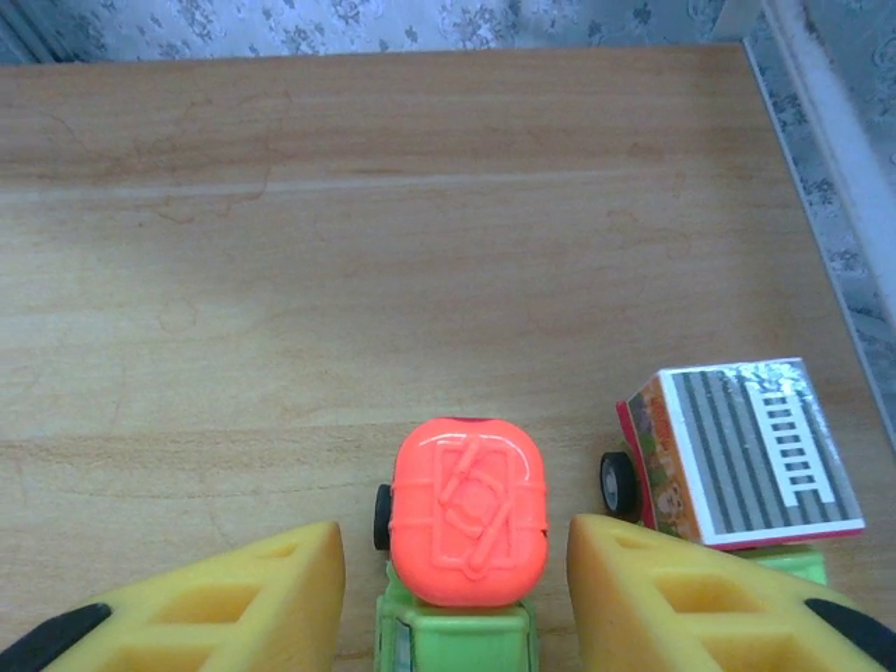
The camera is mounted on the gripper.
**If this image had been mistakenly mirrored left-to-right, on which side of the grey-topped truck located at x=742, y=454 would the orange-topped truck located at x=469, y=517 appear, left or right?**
Right

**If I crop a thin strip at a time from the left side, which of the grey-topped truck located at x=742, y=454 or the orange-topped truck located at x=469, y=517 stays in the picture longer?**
The grey-topped truck

